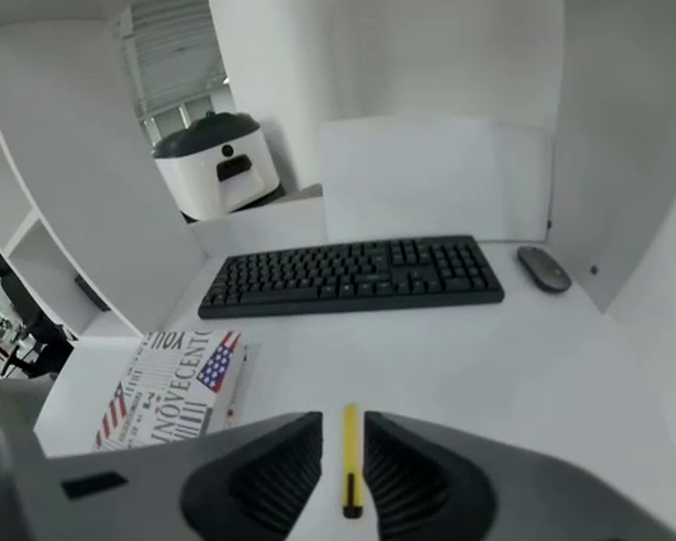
> I'd like the distance from the camera to the spot at pixel (394,278).
Maybe 11.5 in.
> Is it the spot at pixel (334,375) or the knife seen at (350,462) that's closer to the camera?
That's the knife seen at (350,462).
> Q: distance between the spot at pixel (334,375) and the knife seen at (350,462)?
About 3.5 in apart.
> So how far is the spot at pixel (391,282) from the spot at pixel (394,278)?
Estimated: 0.4 in.
> depth of the spot at pixel (391,282)
About 11.3 in from the camera.
> What is the depth value of the spot at pixel (223,240)?
It's 17.2 in away.
> What's the range from the camera to the spot at pixel (241,352)?
Maybe 9.6 in.
> In this picture, how far from the camera is the spot at pixel (140,223)?
12.1 in.
